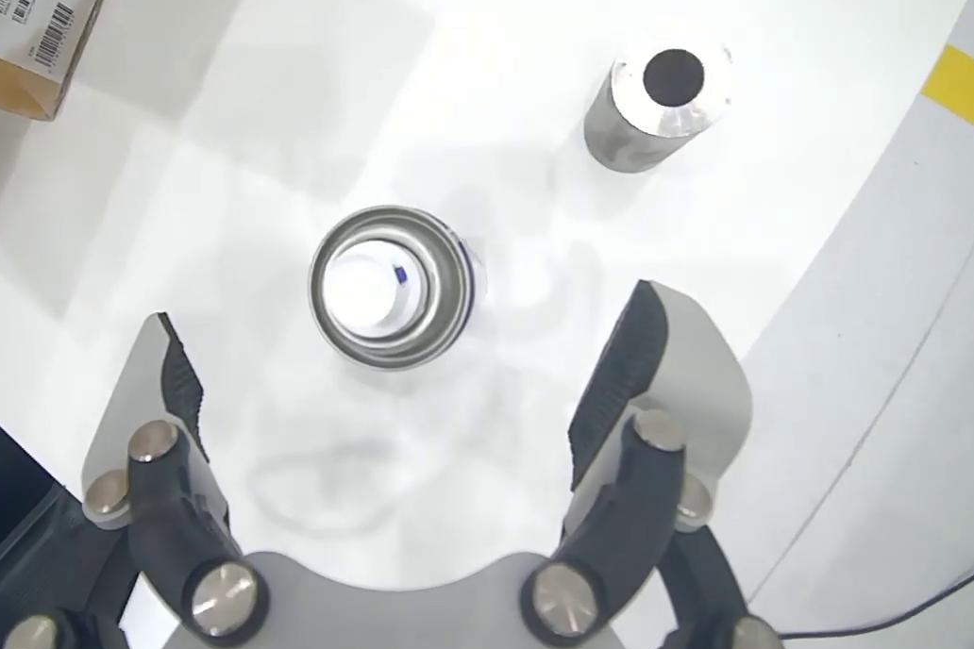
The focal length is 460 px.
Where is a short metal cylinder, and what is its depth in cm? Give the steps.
Position in the image: (666, 87)
Edge pixels: (620, 56), (689, 140)
Apparent size = sqrt((689 - 620)^2 + (140 - 56)^2) = 109 px
Actual size: about 3.4 cm
Distance from the camera = focal length * actual size / apparent size = 460 * 3.4 / 109 = 14.3 cm
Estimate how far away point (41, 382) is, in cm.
26.0
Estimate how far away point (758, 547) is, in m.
0.696
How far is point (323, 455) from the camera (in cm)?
22.1
